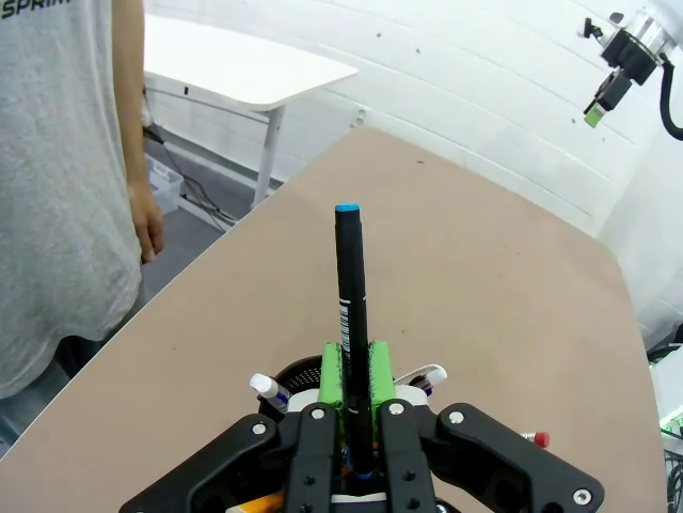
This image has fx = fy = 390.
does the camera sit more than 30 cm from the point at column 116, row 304 Yes
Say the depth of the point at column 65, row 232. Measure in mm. About 302 mm.
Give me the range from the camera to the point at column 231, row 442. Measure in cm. The camera is 9.3 cm from the point at column 231, row 442.
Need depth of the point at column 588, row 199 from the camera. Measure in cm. The point at column 588, row 199 sits about 148.5 cm away.
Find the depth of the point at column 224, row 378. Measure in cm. Close to 27.6 cm.
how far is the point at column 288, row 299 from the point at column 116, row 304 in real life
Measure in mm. 241 mm
